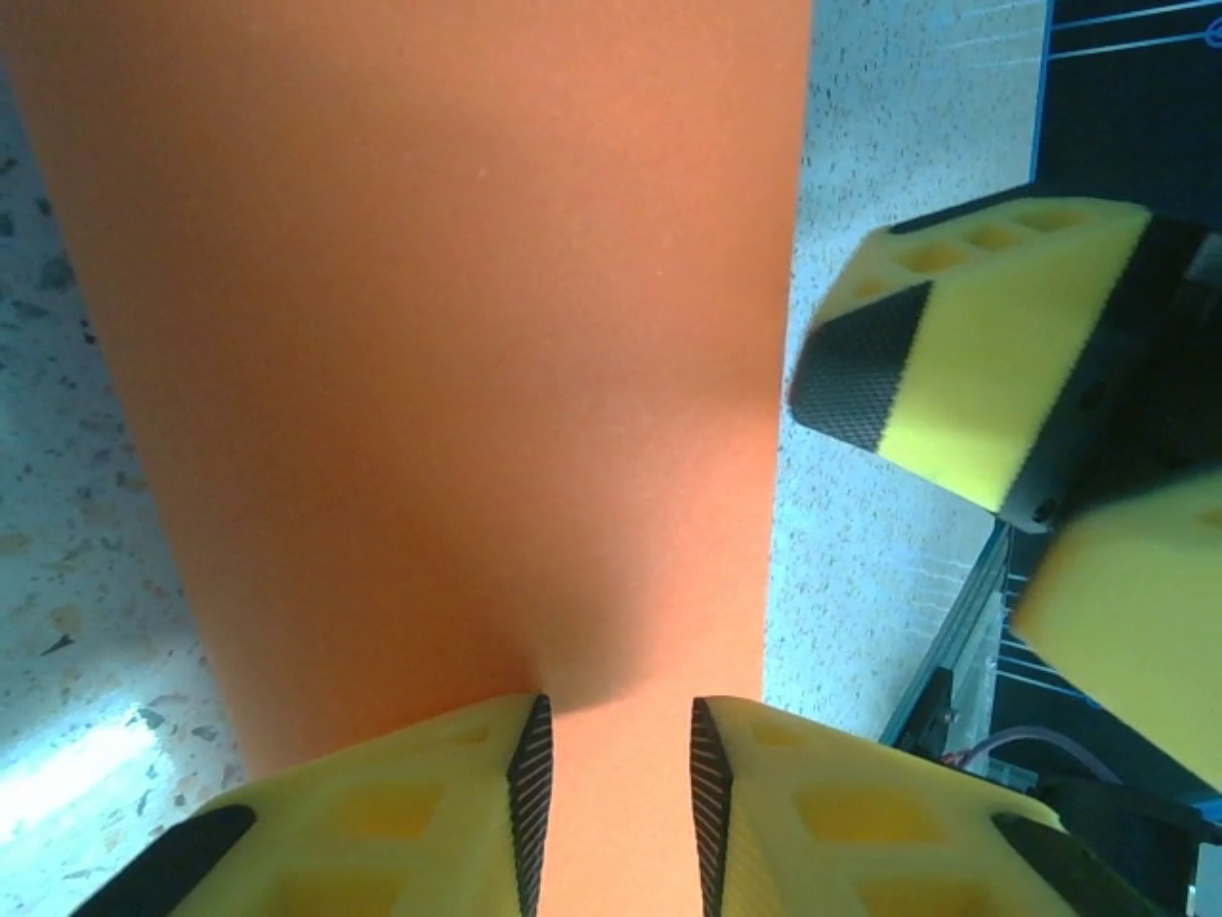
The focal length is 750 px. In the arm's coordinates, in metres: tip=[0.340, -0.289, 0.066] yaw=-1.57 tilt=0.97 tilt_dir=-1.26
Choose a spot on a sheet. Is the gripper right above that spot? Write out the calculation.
Sheet: at (457, 342)
Spot straight below the gripper: (596, 720)
Offset right in the picture ≈ -0.016 m
Offset up in the picture ≈ 0.049 m
Picture right, in the arm's axes = (cos(yaw), sin(yaw)) = (cos(-1.57), sin(-1.57)) = (0.001, -1.000)
Picture up, in the arm's axes = (-sin(yaw), cos(yaw)) = (1.000, 0.001)
Move = offset right × picture right + offset up × picture up = -0.016 × (0.001, -1.000) + 0.049 × (1.000, 0.001) = (0.049, 0.016) m
Target = tip + move = (0.340, -0.289) + (0.049, 0.016) = (0.389, -0.273) m
Distance to move = √(0.049² + 0.016²) = 0.052 m
Lined up (within 0.02 m)? 0.052 ≥ 0.02, so no
